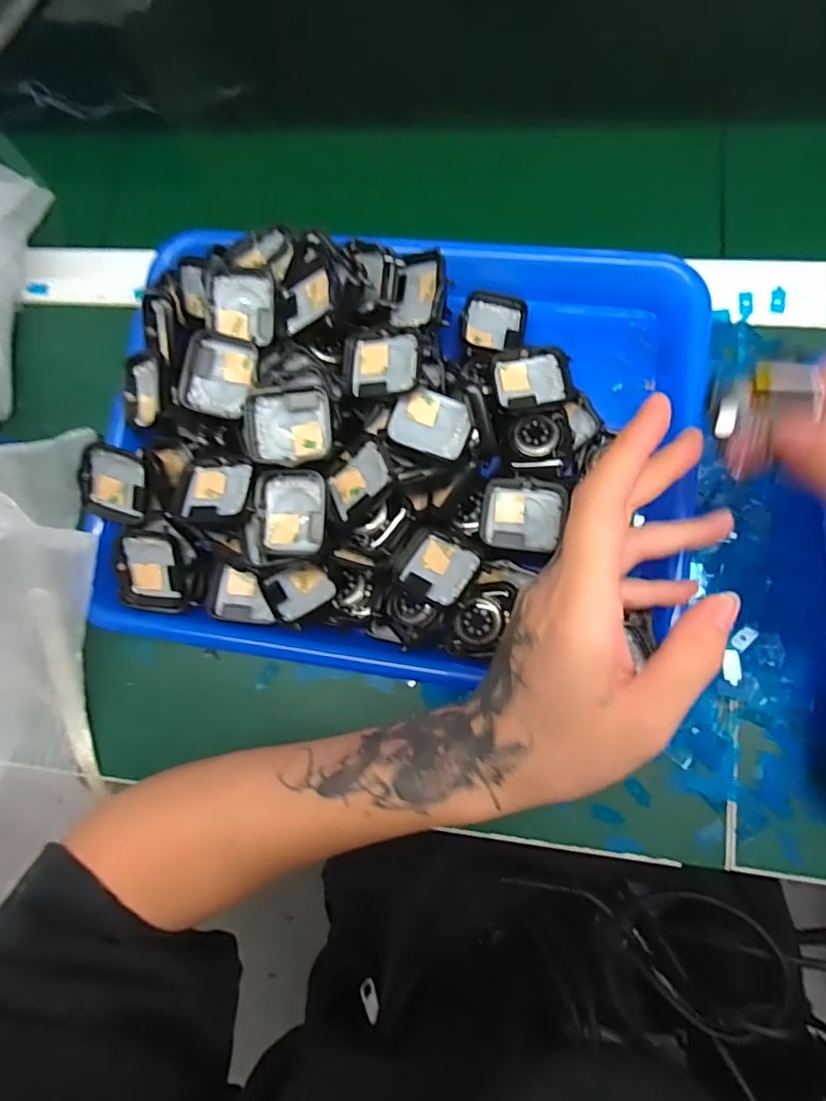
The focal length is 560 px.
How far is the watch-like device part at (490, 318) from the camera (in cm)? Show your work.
Edge pixels: (461, 322), (525, 322)
True size: about 3.8 cm
Size in the image = 525 - 461 = 64 px
Distance = focal length * true size / size in the image = 560 * 3.8 / 64 = 33.2 cm
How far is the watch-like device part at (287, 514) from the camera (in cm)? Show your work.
Edge pixels: (292, 471), (292, 558)
True size: about 4.4 cm
Size in the image = 558 - 471 = 87 px
Distance = focal length * true size / size in the image = 560 * 4.4 / 87 = 28.3 cm
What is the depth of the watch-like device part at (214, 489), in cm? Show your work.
Edge pixels: (178, 491), (249, 491)
True size: about 3.7 cm
Size in the image = 249 - 178 = 71 px
Distance = focal length * true size / size in the image = 560 * 3.7 / 71 = 29.2 cm
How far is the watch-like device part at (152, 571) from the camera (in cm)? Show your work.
Edge pixels: (150, 531), (150, 610)
True size: about 4.4 cm
Size in the image = 610 - 531 = 79 px
Distance = focal length * true size / size in the image = 560 * 4.4 / 79 = 31.2 cm
